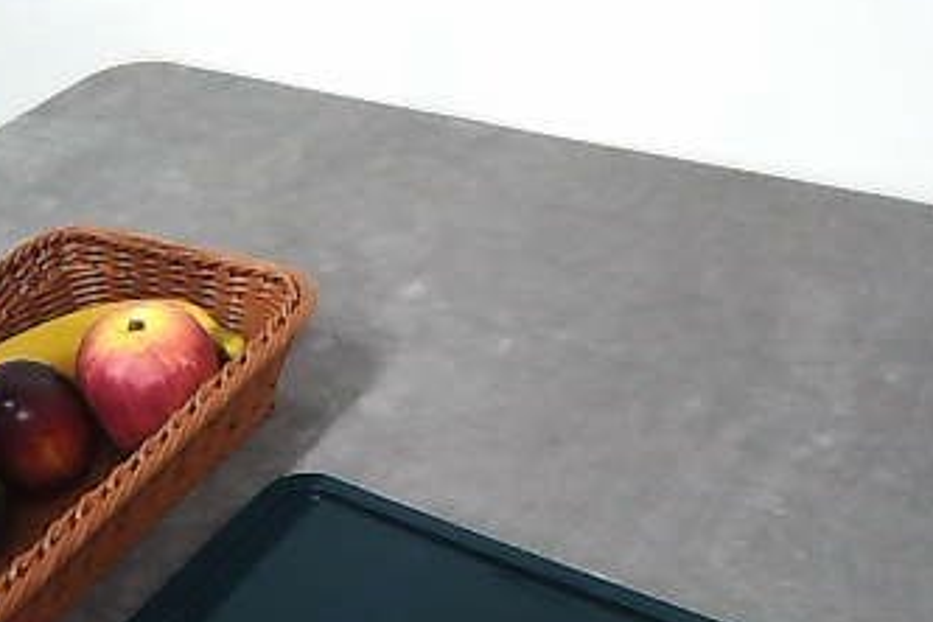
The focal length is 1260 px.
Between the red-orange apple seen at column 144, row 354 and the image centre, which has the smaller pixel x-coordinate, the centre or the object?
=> The object.
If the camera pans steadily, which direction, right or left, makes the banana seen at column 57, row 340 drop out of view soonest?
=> Right.
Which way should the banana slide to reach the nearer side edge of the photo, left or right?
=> Left.
